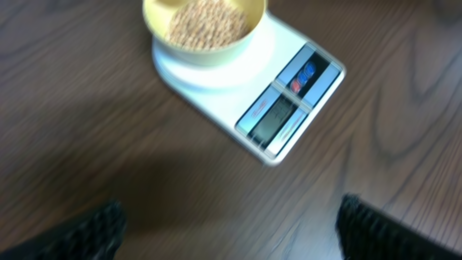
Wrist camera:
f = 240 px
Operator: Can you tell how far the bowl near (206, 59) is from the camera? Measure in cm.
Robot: ~22.6 cm.
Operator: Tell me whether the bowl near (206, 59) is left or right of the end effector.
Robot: Left.
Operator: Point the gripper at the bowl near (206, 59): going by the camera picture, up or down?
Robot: Up.
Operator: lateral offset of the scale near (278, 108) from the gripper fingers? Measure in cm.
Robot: 5.1 cm right.
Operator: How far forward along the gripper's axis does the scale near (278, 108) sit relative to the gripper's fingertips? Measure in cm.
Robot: ~17.1 cm.
